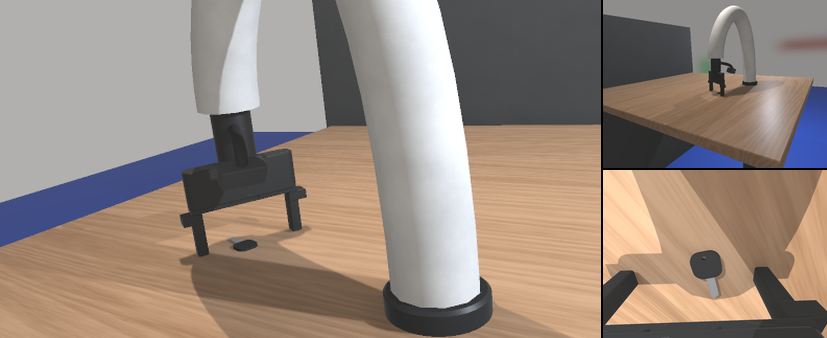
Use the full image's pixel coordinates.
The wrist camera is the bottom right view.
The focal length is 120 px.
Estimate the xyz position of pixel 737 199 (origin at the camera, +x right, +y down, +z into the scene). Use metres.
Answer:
(0.016, -0.039, 0.086)

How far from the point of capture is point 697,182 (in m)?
0.081

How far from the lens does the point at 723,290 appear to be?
124mm

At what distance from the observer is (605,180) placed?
0.079m

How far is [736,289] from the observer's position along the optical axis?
0.123 metres

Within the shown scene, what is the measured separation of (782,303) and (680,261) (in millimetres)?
82

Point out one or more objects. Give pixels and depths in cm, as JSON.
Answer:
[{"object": "key", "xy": [707, 268], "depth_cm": 10.8}]

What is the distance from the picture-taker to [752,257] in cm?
10.7

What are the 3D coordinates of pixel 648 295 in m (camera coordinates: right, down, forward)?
(-0.069, 0.042, 0.124)

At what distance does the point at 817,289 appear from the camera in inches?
4.94

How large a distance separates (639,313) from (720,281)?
0.102 m

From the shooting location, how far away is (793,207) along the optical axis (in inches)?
3.52

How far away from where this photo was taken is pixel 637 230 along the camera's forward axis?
0.310 ft
